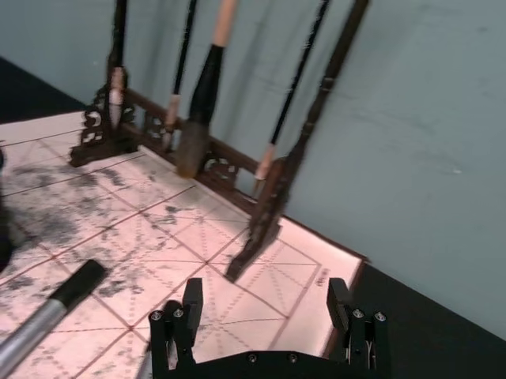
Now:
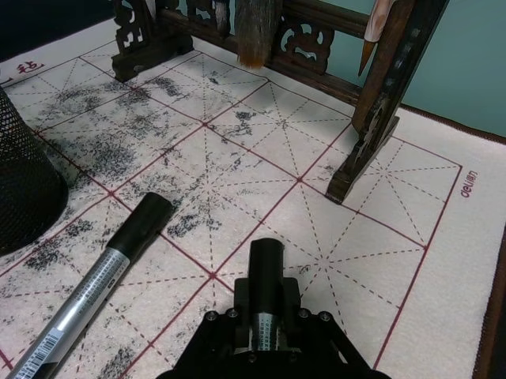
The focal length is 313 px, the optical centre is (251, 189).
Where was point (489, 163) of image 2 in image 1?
[337, 264]
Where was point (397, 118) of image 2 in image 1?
[280, 227]
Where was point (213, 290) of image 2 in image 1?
[130, 339]
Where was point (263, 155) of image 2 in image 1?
[183, 241]
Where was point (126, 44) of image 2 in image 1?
[85, 140]
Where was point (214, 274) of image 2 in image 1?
[132, 327]
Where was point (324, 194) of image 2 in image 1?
[224, 275]
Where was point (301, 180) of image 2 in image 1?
[208, 263]
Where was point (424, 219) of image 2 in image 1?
[289, 298]
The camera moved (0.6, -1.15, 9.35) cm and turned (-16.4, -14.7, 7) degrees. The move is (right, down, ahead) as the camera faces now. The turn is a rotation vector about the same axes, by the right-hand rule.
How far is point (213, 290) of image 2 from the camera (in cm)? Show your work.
Same point in image 1: (130, 339)
Lens distortion: small
Without the rotation = (130, 339) rotated by (16.4, 14.7, -7) degrees = (234, 242)
Disparity in y = 242 − 290 = -48 px
Pixels from centre = 242 − 189 = 53 px
Depth = (focal length × move down − pixels from centre × move ahead) ÷ disparity = (313 × (-1.15) − 53 × 9.35) ÷ (-48) = (-359.95 − 495.55) ÷ (-48) = -855.5 ÷ (-48) = 17.8 cm
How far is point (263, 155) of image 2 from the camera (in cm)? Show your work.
Same point in image 1: (183, 241)
Lens distortion: small
Without the rotation = (183, 241) rotated by (16.4, 14.7, -7) degrees = (266, 153)
Disparity in x = 266 − 263 = 3 px, too small to triangulate
Estimated depth ≈ 25.7 cm
